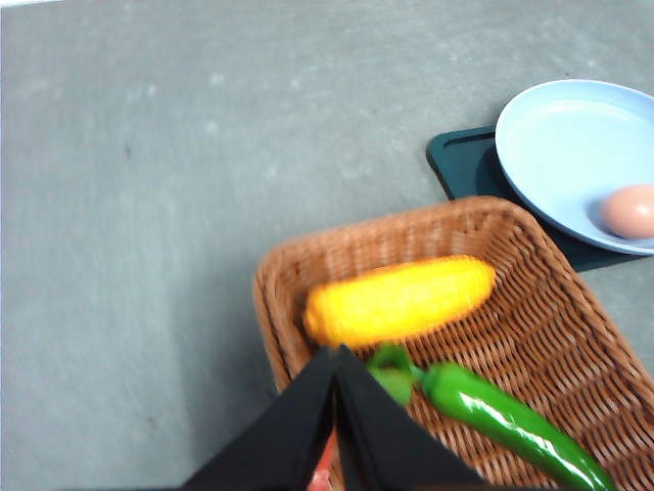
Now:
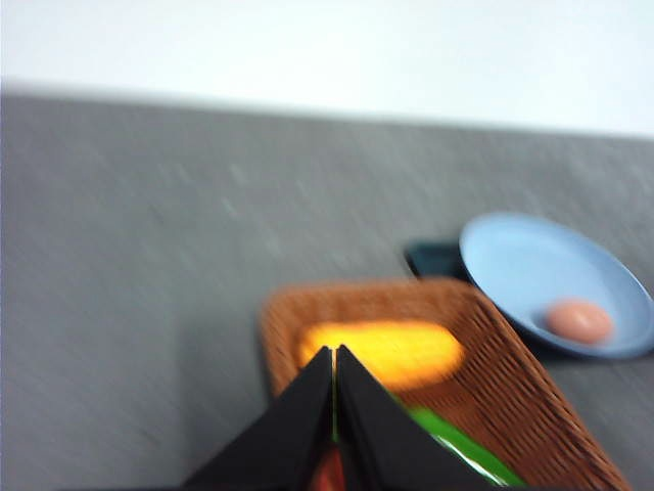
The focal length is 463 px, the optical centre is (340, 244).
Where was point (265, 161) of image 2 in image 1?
[249, 56]
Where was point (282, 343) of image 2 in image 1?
[279, 318]
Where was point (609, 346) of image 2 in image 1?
out of view
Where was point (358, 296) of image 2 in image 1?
[366, 238]
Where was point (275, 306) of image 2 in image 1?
[267, 272]
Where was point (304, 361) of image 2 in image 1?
[309, 332]
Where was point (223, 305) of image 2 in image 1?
[221, 257]
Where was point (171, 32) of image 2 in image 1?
out of view
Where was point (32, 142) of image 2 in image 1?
out of view
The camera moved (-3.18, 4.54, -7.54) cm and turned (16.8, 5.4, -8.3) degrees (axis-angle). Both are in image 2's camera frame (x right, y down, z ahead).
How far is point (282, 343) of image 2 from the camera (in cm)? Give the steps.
Match in image 1: (279, 318)
Lens distortion: small
Corrected for the turn = (279, 318) rotated by (-16.8, -5.4, 8.3) degrees = (204, 457)
Shift in y = 457 − 343 = 114 px
Pixels from centre = 457 − 244 = 213 px
Depth = (focal length × move down − pixels from centre × move ahead) / shift = (463 × 4.54 − 213 × (-7.54)) / 114 = (2102.02 − (-1606.02)) / 114 = 3708.04 / 114 = 32.5 cm
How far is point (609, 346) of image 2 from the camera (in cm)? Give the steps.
Match in image 1: out of view, so can't triangulate
Depth by eye ≈ 46.3 cm
